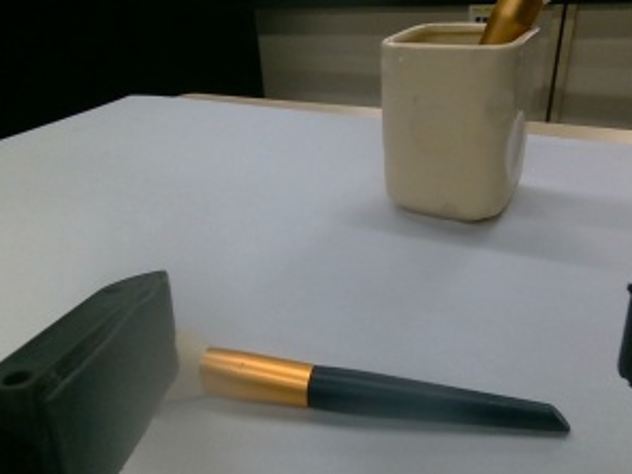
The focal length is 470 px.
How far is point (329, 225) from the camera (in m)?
0.314
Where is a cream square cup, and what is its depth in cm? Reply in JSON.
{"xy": [455, 80], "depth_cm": 25.2}
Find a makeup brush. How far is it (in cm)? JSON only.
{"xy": [235, 374], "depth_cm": 18.8}
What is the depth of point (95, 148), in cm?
48.6
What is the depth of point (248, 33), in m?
1.377
